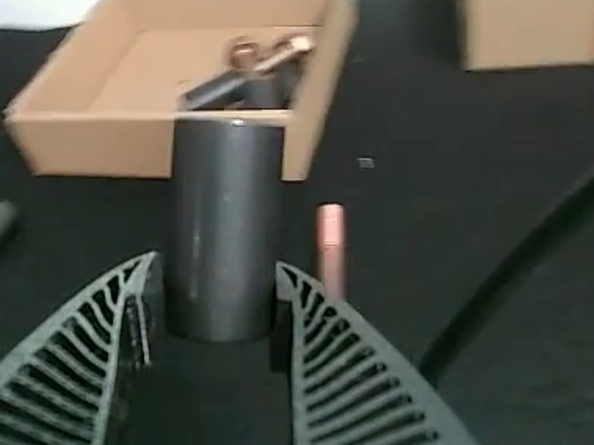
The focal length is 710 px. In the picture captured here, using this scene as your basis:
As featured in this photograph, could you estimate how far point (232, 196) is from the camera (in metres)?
0.12

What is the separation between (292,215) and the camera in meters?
0.33

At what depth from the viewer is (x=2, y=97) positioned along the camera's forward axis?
1.539 feet

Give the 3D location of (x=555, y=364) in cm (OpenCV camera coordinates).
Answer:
(8.9, 4.9, 26.2)

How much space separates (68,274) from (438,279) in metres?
0.17

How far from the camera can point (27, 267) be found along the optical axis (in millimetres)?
344

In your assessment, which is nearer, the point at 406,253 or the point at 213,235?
the point at 213,235

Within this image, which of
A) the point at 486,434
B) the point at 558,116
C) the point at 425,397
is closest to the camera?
the point at 425,397

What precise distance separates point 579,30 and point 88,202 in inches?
10.36

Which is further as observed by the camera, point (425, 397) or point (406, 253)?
point (406, 253)

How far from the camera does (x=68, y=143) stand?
1.223ft

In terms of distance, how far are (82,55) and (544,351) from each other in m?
0.31

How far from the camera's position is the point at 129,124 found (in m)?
0.35

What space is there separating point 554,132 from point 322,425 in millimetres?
282

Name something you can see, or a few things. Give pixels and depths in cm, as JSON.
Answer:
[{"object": "sleeve", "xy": [224, 221], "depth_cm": 11.9}, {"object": "cardboard box", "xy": [146, 137], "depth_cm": 35.3}]

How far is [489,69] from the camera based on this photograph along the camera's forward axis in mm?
382

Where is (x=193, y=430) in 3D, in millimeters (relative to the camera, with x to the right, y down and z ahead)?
(-38, 76, 267)

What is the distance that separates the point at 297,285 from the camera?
12.2 cm
